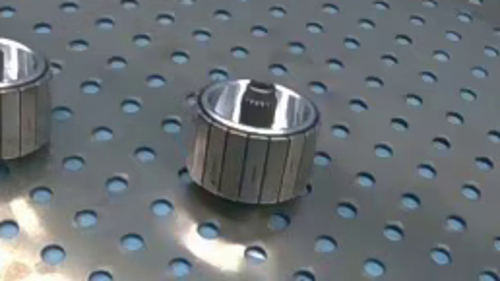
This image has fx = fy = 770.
What distance separates the shiny metal roller at (256, 128) from the camera in inches? Digits only.
8.6
What does the shiny metal roller at (256, 128) measure across in inches? Digits only.
1.4
